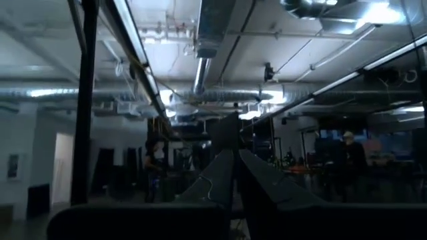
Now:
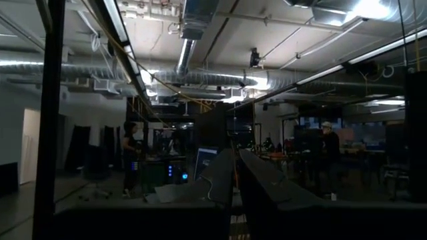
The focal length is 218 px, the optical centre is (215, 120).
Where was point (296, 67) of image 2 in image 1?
[311, 78]
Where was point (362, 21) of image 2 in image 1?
[375, 28]
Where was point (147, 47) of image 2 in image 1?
[165, 69]
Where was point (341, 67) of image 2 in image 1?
[356, 74]
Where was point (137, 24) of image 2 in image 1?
[156, 48]
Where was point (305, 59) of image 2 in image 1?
[320, 69]
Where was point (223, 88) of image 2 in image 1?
[239, 104]
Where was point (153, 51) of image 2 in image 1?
[170, 72]
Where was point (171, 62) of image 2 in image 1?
[188, 82]
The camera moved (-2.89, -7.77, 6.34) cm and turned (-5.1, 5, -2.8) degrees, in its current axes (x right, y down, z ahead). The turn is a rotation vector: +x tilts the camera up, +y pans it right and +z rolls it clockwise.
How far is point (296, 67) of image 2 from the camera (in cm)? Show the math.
Match in image 1: (311, 78)
Lens distortion: small
Without the rotation = (311, 78) rotated by (5.1, -5, 2.8) degrees = (293, 64)
Parallax in x = 293 - 296 = -3 px, too small to triangulate
Depth by eye ≈ 489.3 cm
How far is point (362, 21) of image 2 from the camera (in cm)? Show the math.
Match in image 1: (375, 28)
Lens distortion: small
Without the rotation = (375, 28) rotated by (5.1, -5, 2.8) degrees = (358, 18)
Parallax in x = 358 - 362 = -4 px, too small to triangulate
Depth by eye ≈ 314.5 cm
